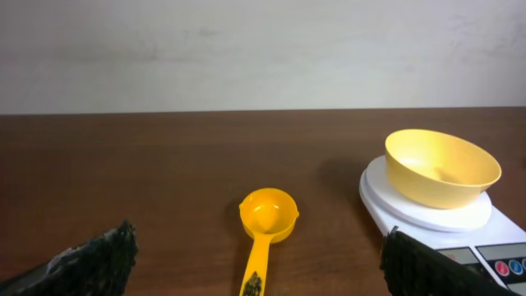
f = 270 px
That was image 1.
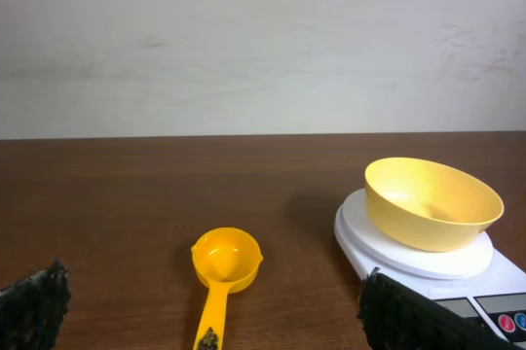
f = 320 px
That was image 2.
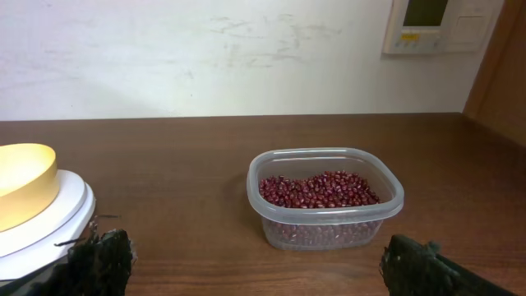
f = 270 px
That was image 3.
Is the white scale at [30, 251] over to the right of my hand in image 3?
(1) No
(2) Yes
(1) No
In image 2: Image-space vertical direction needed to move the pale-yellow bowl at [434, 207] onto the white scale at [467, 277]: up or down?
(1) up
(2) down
(2) down
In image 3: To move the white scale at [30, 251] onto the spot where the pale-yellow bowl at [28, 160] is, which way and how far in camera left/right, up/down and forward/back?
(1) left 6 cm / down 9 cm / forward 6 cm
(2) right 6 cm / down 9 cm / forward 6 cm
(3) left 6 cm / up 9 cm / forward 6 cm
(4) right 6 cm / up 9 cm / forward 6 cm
(3) left 6 cm / up 9 cm / forward 6 cm
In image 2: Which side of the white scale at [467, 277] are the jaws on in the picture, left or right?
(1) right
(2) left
(2) left
